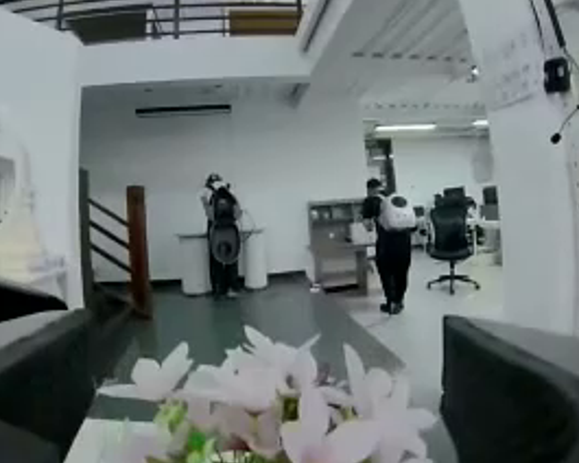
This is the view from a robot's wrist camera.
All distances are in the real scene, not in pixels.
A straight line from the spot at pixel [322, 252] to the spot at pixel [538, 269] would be 332 cm long.
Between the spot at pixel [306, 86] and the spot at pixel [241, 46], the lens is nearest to the spot at pixel [241, 46].
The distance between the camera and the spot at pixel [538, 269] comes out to 88 cm.
